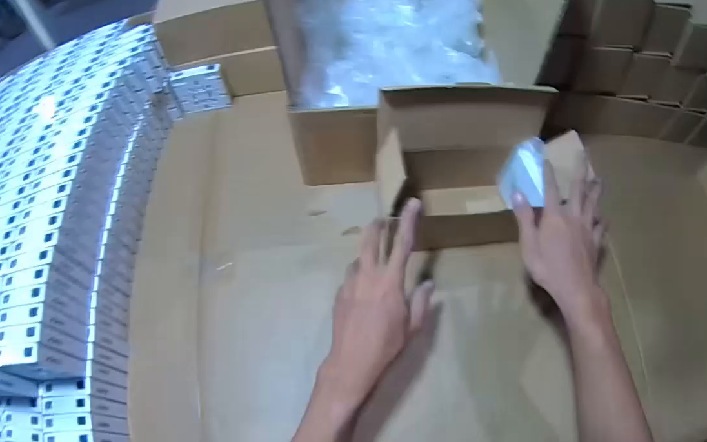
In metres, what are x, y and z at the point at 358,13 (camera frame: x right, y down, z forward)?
(0.006, -0.313, 0.539)

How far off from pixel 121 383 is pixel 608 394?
1.874ft

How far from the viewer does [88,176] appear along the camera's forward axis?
0.425 meters

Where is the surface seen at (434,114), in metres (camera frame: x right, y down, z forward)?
(0.091, -0.123, 0.438)

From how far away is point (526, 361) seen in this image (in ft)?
1.433

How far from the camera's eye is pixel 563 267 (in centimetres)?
35.7

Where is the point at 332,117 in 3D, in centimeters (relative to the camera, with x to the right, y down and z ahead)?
(-2.6, -12.5, 47.0)

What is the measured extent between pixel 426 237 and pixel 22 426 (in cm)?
60.0

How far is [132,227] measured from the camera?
0.526m

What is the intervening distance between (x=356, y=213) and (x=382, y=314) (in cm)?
23.1

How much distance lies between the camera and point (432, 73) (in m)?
0.536

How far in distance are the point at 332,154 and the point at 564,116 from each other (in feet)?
1.209

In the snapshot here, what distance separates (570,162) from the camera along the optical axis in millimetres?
423

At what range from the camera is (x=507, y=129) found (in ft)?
1.534

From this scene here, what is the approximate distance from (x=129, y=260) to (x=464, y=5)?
0.642 metres

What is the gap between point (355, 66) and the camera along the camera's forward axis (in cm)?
49.4

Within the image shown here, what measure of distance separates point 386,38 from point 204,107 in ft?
1.093

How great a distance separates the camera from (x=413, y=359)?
17.54 inches
